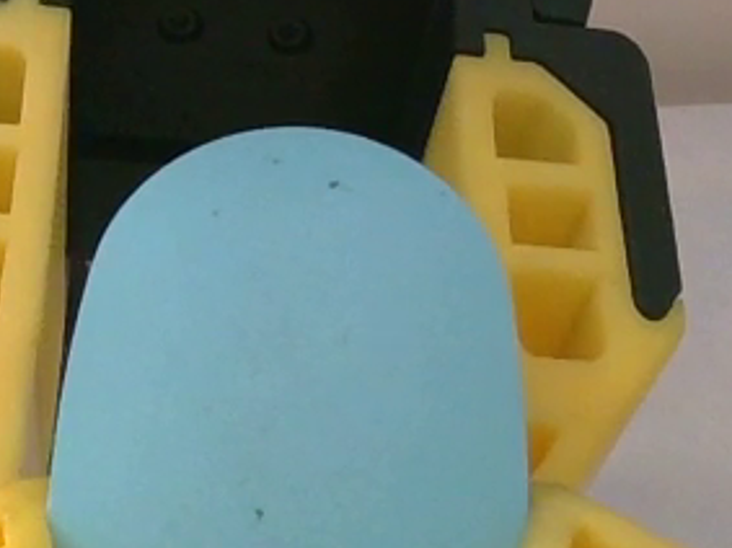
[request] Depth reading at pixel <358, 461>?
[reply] 8 centimetres
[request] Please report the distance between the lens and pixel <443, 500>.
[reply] 8 centimetres
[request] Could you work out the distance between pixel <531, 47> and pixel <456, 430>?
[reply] 6 centimetres
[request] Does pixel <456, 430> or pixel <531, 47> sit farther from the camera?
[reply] Pixel <531, 47>
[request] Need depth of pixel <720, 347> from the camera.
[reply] 55 centimetres
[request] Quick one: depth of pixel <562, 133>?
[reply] 13 centimetres
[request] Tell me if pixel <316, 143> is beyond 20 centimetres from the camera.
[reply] No
